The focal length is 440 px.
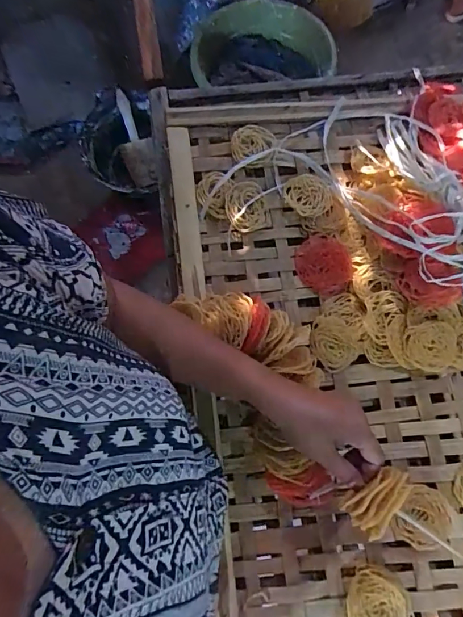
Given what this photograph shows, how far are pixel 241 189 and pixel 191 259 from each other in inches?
4.62

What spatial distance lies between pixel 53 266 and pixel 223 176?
0.337 meters

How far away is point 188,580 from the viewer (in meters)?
0.338

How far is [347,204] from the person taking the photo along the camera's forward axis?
1.893ft

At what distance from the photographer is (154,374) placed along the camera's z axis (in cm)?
39.6

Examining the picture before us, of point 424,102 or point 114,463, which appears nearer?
point 114,463

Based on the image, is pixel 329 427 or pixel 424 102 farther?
pixel 424 102

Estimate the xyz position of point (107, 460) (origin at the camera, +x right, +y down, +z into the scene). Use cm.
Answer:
(-8.6, 10.5, 31.0)

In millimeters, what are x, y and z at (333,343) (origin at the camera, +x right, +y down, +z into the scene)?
(127, 42, 550)

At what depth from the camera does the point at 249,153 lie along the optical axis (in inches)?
23.98

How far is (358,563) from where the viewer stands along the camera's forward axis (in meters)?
0.497

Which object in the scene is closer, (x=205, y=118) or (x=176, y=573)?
(x=176, y=573)

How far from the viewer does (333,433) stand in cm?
42.9

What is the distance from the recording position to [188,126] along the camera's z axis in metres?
0.607

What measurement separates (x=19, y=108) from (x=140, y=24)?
72.7 cm

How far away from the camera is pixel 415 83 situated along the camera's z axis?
68.7cm

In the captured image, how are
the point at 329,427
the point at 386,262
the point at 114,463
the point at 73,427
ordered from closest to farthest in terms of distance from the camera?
the point at 73,427 → the point at 114,463 → the point at 329,427 → the point at 386,262

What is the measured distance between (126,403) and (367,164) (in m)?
0.456

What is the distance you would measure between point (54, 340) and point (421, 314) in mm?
437

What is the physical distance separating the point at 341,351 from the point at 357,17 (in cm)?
226.9

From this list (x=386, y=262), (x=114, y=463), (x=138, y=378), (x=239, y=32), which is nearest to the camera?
(x=114, y=463)

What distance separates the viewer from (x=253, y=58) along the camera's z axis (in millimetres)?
1868

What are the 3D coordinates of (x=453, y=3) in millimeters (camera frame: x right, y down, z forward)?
(1101, -1518, 2095)
